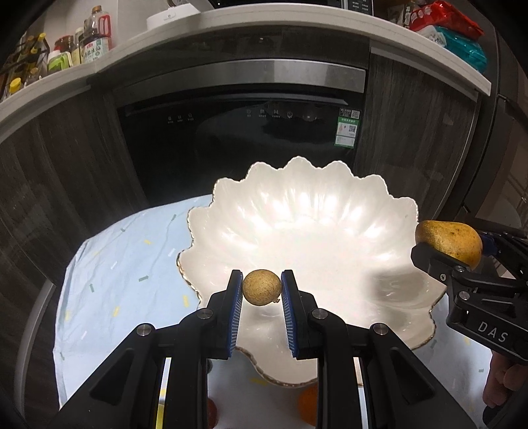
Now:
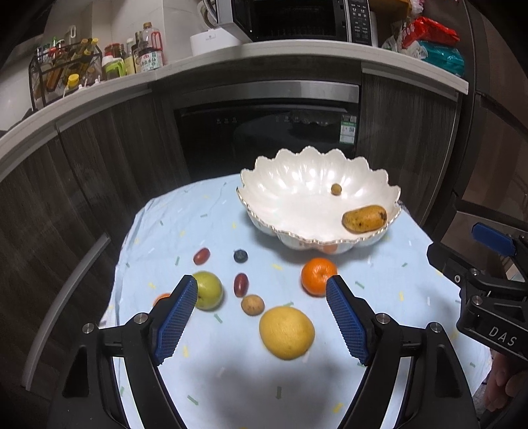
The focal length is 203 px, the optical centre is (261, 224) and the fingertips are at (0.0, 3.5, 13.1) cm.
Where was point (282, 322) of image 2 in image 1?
out of view
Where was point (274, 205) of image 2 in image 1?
[247, 260]
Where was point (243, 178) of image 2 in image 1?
[190, 225]
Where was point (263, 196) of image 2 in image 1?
[229, 249]
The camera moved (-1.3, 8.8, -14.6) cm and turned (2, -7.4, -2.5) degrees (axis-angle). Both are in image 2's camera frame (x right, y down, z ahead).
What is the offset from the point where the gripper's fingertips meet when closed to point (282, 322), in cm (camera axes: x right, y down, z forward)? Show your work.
Same point in image 1: out of view, so can't triangulate
Estimated depth ≈ 17.7 cm
Right of the camera ≈ 2.0 cm
Down from the camera ≈ 9.3 cm
Offset = (right, down, depth) - fingertips = (2.0, 9.3, 17.7) - (0.0, 3.5, 13.1) = (2.0, 5.8, 4.6) cm
Between the fingers? no
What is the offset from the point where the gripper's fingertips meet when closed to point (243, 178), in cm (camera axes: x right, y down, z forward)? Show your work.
Same point in image 1: (190, 225)
Lens distortion: small
Corrected for the turn = (190, 225) rotated by (-2, 7.4, 2.5) degrees = (218, 230)
Disparity in y = 230 - 178 = 52 px
Pixels from centre = 230 - 224 = 6 px
Depth = (focal length · move down - pixels from centre · move ahead) / disparity = (203 · 8.8 - 6 · (-14.6)) / 52 = (1786.4 - (-87.6)) / 52 = 1874 / 52 = 36.0 cm
Right of the camera ≈ -3.4 cm
Down from the camera ≈ -8.5 cm
Offset = (right, down, depth) - fingertips = (-3.4, -8.5, 36.0) - (0.0, 3.5, 13.1) = (-3.4, -12.0, 22.9) cm
Between the fingers? no
